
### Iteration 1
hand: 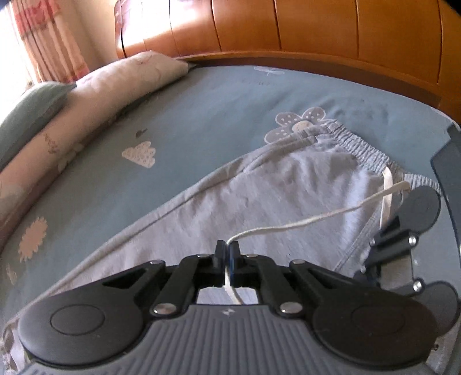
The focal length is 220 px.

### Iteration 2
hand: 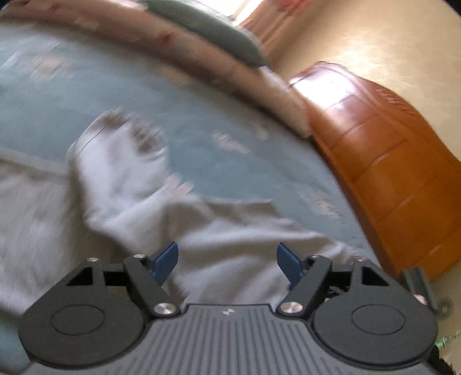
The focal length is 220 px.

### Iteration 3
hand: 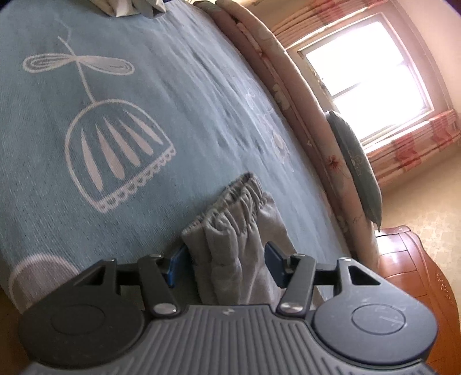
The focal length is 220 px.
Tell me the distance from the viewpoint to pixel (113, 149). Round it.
13 centimetres
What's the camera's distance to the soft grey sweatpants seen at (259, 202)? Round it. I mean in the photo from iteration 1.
31 centimetres
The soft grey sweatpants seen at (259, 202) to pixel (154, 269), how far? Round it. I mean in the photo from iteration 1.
24 centimetres
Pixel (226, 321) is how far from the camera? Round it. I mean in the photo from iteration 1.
5 centimetres
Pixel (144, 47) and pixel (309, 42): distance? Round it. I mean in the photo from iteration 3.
253 centimetres
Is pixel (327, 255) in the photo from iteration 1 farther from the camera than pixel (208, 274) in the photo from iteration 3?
yes
